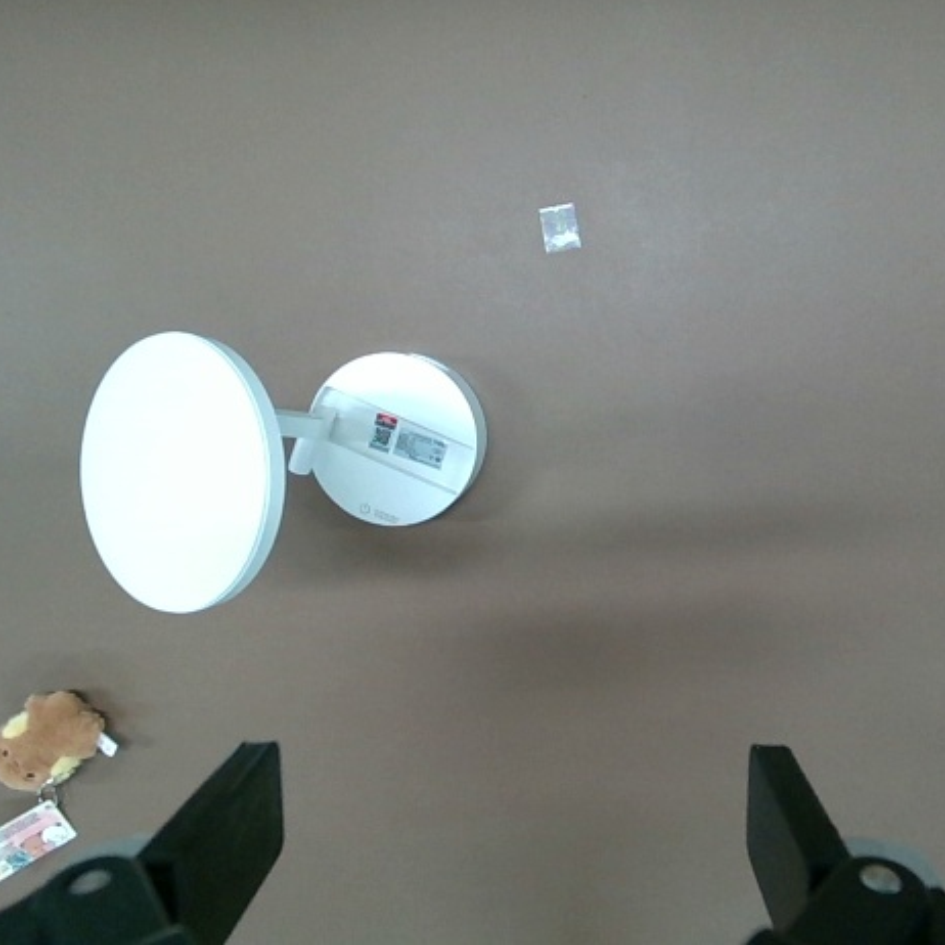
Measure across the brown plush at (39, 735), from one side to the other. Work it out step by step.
True span ~ 5.7 cm
Edges: (19, 713), (72, 770)
Apparent span = sqrt((72 - 19)**2 + (770 - 713)**2) = 78 px
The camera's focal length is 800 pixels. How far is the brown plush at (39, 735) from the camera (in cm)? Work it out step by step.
Depth = focal length * true span / apparent span = 800 * 5.7 / 78 = 58.5 cm
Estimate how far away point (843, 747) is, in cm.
57.3
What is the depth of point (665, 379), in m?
0.547
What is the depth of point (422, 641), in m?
0.584
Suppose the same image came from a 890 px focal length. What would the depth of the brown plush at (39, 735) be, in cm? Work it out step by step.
Depth = focal length * true span / apparent span = 890 * 5.7 / 78 = 65.0 cm
